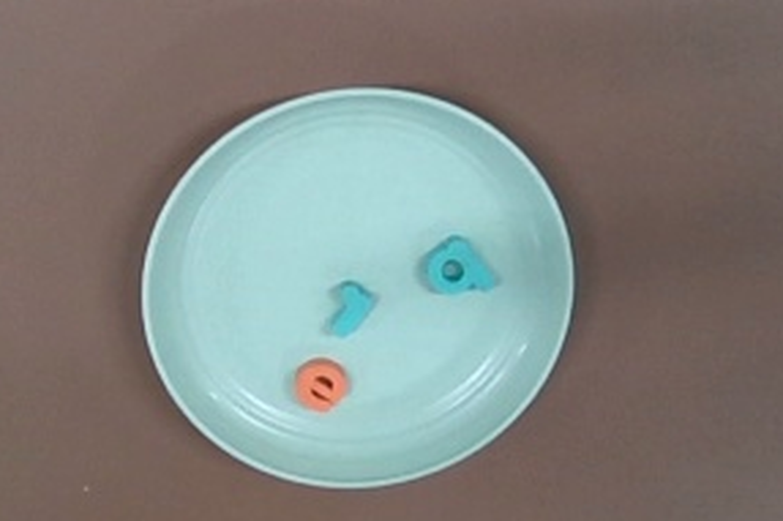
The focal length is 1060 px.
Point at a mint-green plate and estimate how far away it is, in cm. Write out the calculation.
Pixel: (336, 189)
Edge pixels: (143, 289), (571, 289)
Apparent span = 571 − 143 = 428 px
Physical span ≈ 19.7 cm
Depth = focal length × physical span ÷ apparent span = 1060 × 19.7 ÷ 428 = 48.8 cm
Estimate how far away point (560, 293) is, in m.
0.495
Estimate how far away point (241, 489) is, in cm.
54.6
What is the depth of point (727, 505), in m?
0.578
